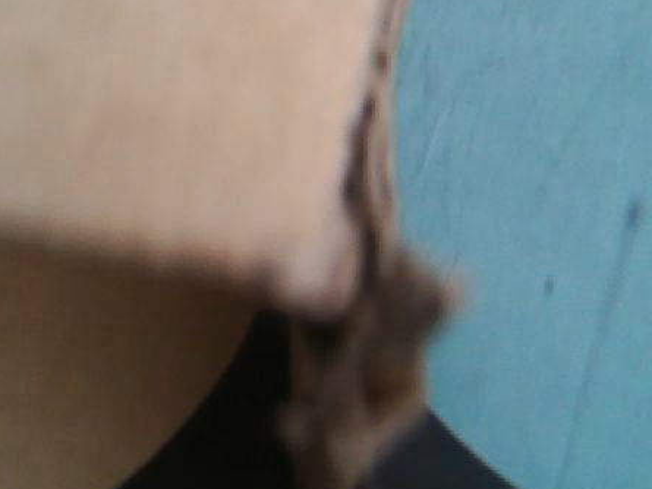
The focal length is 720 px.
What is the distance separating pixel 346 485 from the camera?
2.99 inches

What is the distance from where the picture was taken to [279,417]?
0.088 m

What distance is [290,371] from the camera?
0.099 m

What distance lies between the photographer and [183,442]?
0.270ft

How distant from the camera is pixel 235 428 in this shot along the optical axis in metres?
0.085

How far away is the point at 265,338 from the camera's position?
0.355 feet

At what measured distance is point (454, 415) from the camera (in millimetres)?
227

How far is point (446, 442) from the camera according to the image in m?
0.084

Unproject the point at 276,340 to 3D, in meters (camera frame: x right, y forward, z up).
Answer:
(-0.007, 0.107, -0.014)

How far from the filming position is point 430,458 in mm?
80
